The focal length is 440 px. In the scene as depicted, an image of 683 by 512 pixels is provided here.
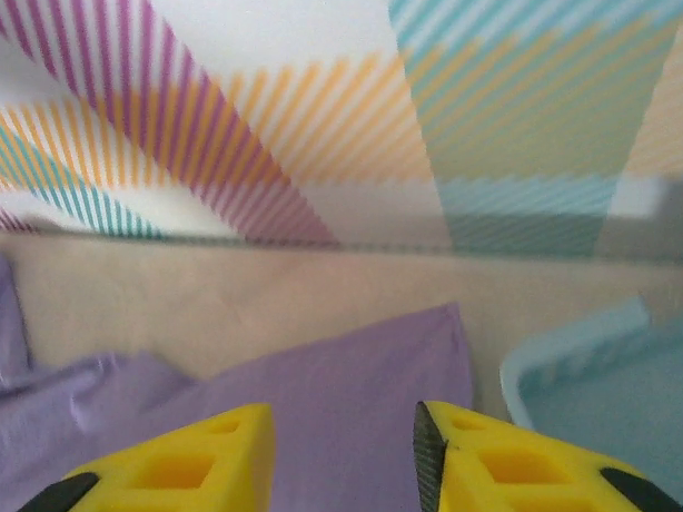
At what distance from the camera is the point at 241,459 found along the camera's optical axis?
0.223 ft

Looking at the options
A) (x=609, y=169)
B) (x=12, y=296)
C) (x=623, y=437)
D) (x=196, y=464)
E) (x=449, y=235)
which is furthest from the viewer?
(x=12, y=296)

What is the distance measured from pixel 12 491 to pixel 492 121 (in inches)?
17.14

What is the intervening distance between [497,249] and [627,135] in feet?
0.42

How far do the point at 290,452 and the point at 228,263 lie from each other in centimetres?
15.8

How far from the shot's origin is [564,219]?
24.6 centimetres

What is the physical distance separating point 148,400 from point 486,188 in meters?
0.29

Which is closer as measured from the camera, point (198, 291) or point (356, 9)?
point (356, 9)

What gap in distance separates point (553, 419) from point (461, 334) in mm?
69

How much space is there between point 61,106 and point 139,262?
7.29 inches

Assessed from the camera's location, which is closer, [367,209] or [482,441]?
[482,441]

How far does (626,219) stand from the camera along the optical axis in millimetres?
234

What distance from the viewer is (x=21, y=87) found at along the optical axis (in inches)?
8.99

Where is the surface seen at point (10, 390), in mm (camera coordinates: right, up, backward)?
(-299, -121, -387)

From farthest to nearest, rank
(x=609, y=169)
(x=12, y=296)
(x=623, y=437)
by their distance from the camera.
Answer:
1. (x=12, y=296)
2. (x=623, y=437)
3. (x=609, y=169)

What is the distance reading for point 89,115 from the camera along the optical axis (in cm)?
24.0

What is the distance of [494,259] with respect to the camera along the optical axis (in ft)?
0.96

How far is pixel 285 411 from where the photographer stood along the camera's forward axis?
29.5 cm

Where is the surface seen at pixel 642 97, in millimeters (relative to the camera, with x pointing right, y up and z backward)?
(110, 58, -159)

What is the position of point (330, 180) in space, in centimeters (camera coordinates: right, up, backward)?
(-0.6, 4.4, -25.6)

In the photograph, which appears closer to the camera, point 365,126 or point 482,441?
point 482,441

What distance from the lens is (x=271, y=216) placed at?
12.50 inches

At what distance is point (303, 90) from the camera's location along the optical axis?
0.19 metres
